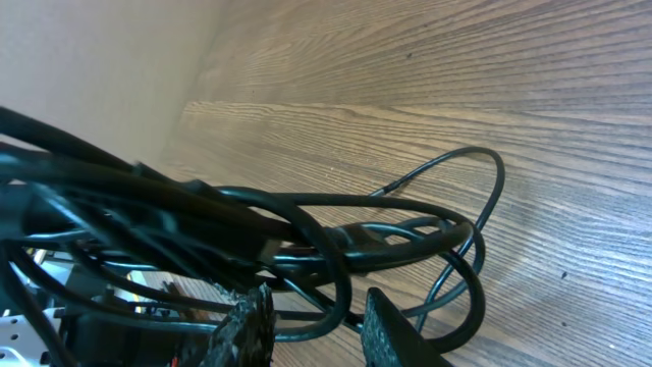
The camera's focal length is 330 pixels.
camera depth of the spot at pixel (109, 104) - 0.86 m
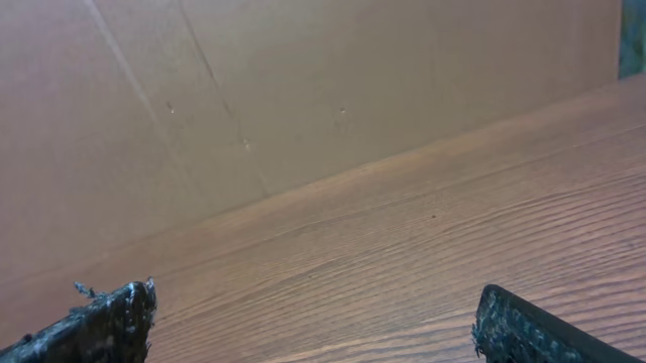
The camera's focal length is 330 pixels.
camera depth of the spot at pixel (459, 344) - 0.26 m
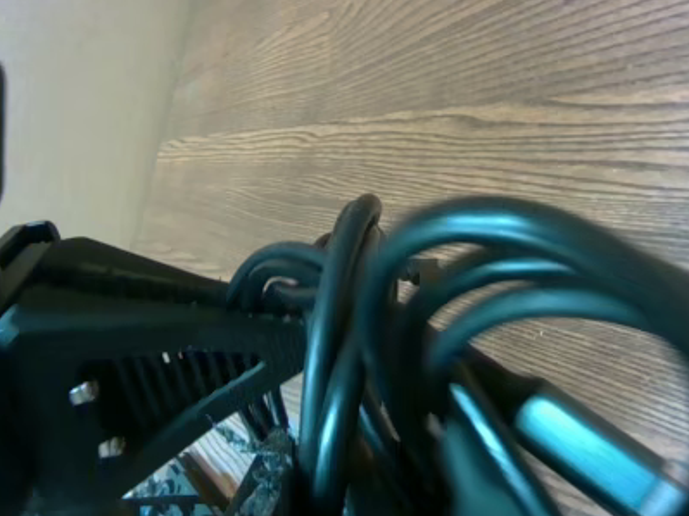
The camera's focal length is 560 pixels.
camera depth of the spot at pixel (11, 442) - 0.14 m
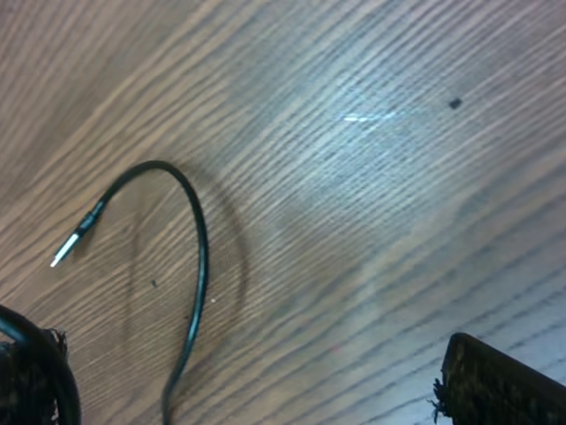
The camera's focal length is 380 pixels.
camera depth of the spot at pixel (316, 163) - 0.19 m
